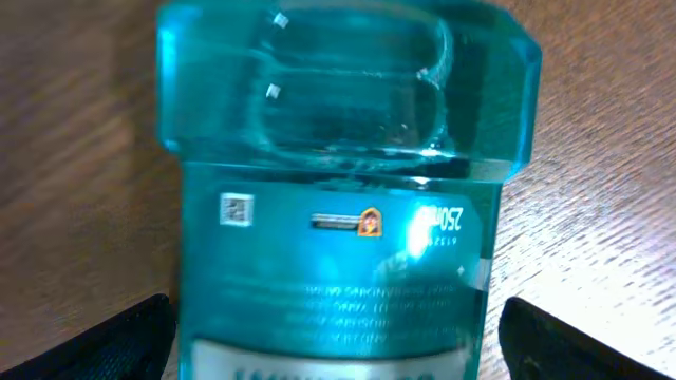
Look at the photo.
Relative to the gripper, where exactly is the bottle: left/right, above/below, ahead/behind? Measured from the fingertips in the gripper frame, the bottle lies 0.3 centimetres to the right, 5.7 centimetres up and 0.4 centimetres forward.
